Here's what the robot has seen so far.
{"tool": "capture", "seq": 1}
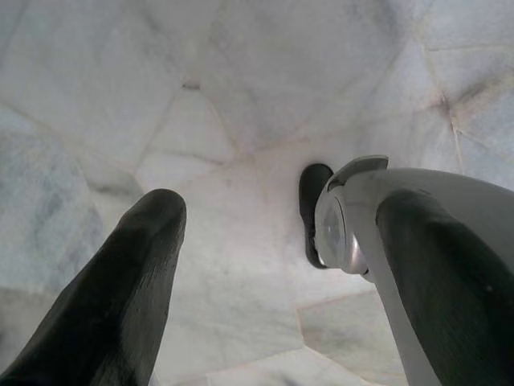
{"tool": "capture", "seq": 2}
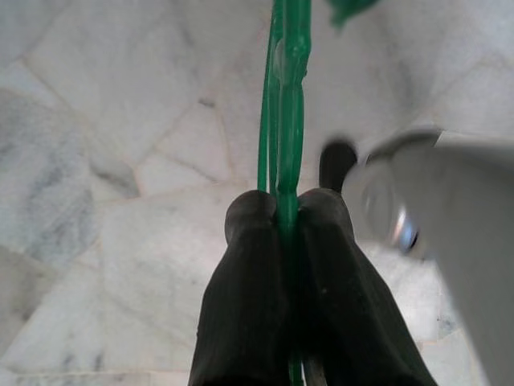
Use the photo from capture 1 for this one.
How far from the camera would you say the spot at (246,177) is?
Its depth is about 23.6 inches.

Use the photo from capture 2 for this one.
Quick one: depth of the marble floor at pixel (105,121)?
Depth: 24.8 inches.

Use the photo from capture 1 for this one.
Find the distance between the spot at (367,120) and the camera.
About 22.8 inches from the camera.

